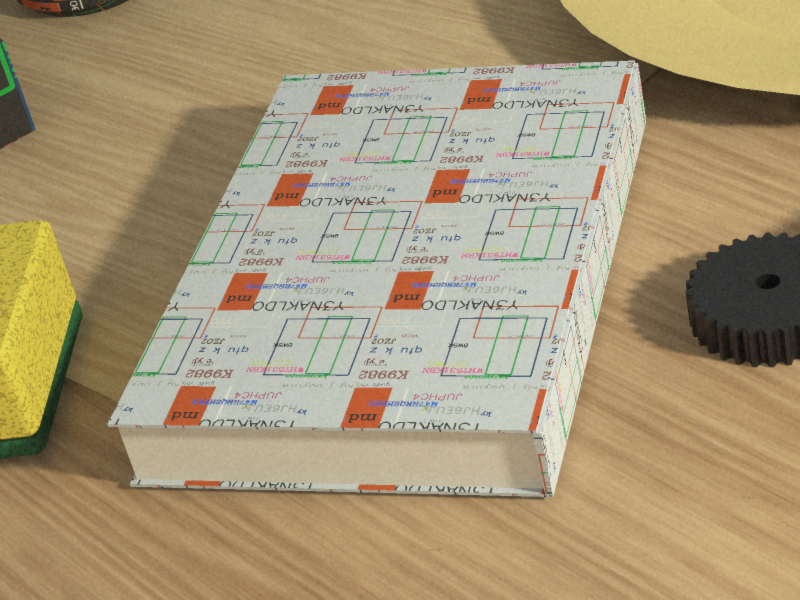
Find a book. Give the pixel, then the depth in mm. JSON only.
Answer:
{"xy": [395, 287], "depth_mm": 560}

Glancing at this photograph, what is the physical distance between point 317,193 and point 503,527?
0.463 feet

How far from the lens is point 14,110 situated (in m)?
0.71

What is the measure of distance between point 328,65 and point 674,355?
0.705 ft

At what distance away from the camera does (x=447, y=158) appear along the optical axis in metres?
0.61

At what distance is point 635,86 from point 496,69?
4.7cm

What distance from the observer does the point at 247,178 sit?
0.62m

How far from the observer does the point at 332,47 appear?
0.72 m

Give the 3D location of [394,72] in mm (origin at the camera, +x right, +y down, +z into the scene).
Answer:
(-2, -75, 654)

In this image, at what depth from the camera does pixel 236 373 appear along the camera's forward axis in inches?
21.38

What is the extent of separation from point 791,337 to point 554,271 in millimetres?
67

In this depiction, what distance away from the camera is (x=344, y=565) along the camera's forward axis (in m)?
0.51

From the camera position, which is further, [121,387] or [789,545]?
[121,387]

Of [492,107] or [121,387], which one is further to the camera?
[492,107]

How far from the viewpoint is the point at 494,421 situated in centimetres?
50.7

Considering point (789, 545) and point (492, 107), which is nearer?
point (789, 545)

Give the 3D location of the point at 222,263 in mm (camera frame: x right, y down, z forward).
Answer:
(-52, -11, 586)

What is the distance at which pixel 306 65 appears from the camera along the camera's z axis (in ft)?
2.35
